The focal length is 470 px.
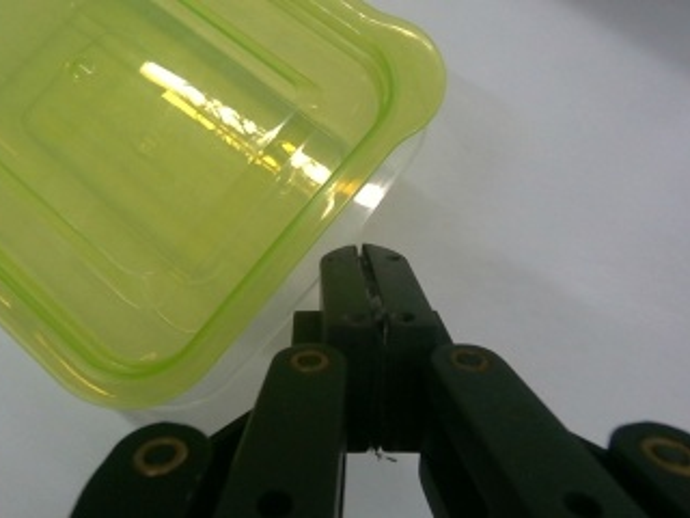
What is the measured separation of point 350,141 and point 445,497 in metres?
0.12

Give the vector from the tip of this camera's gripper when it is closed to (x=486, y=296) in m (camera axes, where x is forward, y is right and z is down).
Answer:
(0.041, 0.043, 0.006)

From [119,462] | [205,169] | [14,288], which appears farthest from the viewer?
[205,169]

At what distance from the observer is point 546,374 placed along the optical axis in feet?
0.49

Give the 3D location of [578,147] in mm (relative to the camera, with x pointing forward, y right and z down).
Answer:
(163, 79, -38)

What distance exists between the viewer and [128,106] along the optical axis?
0.16 m

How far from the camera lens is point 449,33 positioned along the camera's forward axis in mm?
171

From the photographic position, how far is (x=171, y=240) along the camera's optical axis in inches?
5.96

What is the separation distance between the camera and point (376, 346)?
7.9 centimetres

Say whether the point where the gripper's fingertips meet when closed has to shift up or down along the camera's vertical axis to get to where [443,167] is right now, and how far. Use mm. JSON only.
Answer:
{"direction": "up", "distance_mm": 38}

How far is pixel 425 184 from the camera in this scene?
0.16 m

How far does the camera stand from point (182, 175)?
0.16 m

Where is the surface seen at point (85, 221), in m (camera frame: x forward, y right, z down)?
(0.153, -0.088, -0.013)

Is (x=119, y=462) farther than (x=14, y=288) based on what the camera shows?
No

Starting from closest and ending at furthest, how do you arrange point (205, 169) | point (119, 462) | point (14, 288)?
point (119, 462) → point (14, 288) → point (205, 169)

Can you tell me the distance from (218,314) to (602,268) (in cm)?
12.3

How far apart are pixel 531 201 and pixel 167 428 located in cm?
13.8

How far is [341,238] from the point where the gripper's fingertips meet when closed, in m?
0.04

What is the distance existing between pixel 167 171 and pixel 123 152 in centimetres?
1.7

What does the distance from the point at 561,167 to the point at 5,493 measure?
0.686 feet

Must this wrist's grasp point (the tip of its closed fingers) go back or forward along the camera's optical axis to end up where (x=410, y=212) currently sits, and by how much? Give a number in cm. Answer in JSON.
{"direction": "forward", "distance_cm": 4.6}

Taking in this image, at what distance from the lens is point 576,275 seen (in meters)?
0.15

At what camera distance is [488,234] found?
15.8cm

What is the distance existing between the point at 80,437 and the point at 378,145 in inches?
5.38

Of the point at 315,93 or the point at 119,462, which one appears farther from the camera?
the point at 315,93

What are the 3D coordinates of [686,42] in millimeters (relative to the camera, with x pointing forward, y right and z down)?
(169, 119, -76)

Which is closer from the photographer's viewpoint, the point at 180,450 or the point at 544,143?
the point at 180,450
